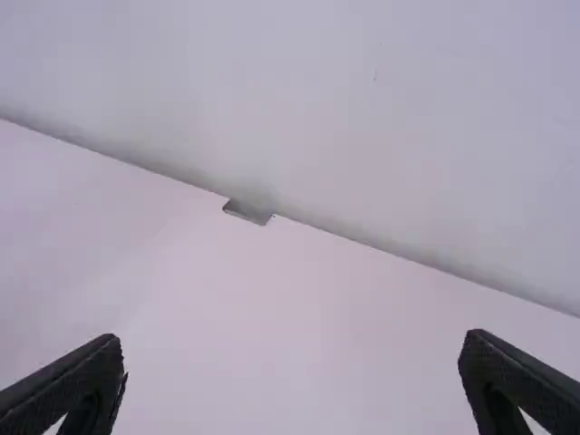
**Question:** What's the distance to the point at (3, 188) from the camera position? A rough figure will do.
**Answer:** The point at (3, 188) sits about 0.46 m away.

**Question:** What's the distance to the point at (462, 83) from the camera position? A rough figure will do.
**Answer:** The point at (462, 83) sits about 0.34 m away.

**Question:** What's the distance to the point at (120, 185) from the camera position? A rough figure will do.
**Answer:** The point at (120, 185) sits about 0.49 m away.

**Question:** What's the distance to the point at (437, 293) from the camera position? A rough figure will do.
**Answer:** The point at (437, 293) sits about 0.41 m away.

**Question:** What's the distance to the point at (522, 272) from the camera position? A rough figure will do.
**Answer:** The point at (522, 272) sits about 0.42 m away.

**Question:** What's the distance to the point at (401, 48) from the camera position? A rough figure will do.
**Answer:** The point at (401, 48) sits about 0.34 m away.

